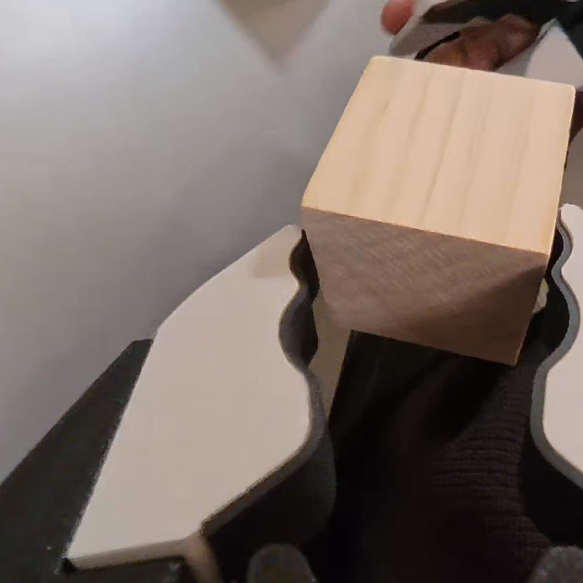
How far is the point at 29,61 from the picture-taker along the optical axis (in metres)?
0.18

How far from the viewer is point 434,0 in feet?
0.46

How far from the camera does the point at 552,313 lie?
0.10 meters

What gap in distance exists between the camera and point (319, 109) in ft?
0.96
